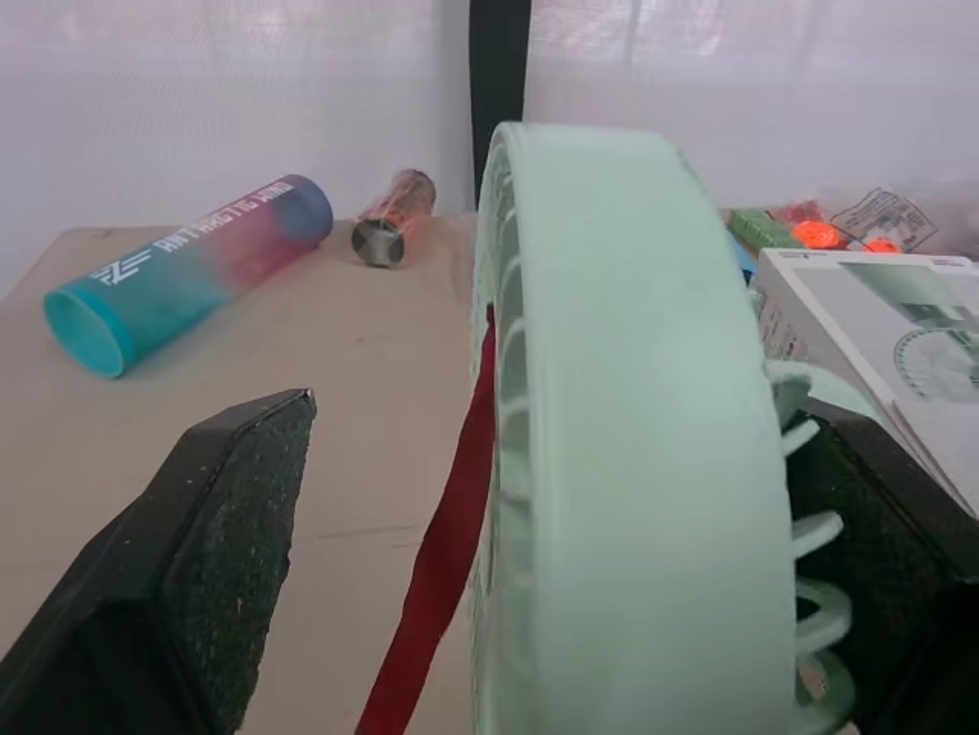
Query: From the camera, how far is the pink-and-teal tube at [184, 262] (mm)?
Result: Around 399 mm
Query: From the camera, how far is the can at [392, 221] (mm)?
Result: Around 504 mm
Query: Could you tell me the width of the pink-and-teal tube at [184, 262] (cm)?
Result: Around 6.2 cm
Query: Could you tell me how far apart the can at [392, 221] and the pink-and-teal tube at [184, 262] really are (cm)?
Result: Around 17.0 cm
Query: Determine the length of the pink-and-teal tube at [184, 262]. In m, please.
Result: Around 0.228 m
